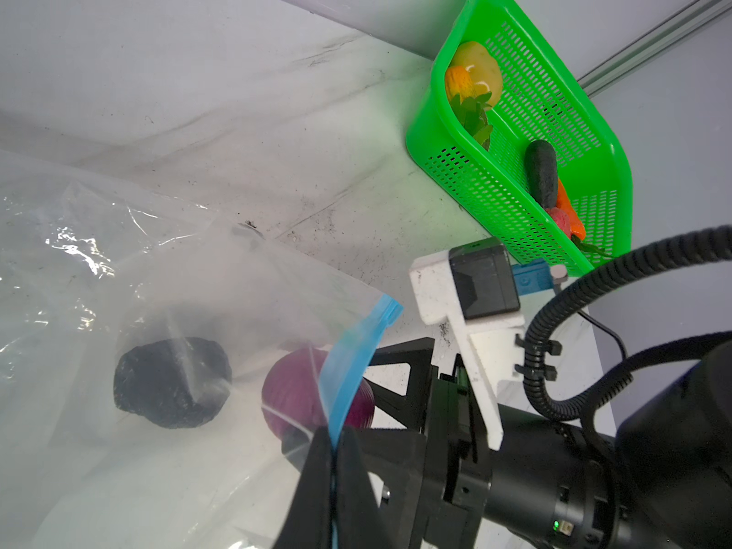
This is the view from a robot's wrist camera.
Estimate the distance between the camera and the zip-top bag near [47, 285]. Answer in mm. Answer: Approx. 199 mm.
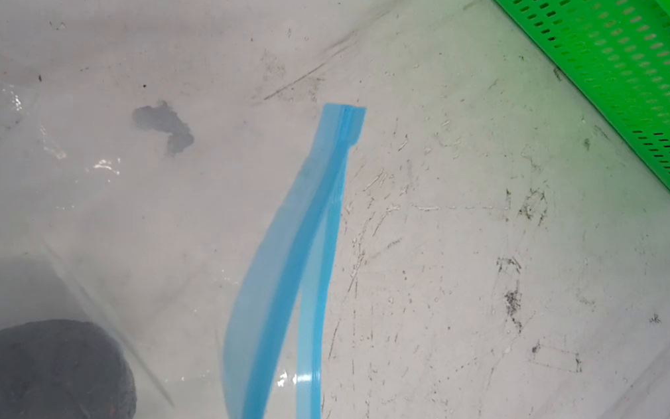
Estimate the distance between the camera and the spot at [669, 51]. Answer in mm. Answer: Approx. 309 mm.
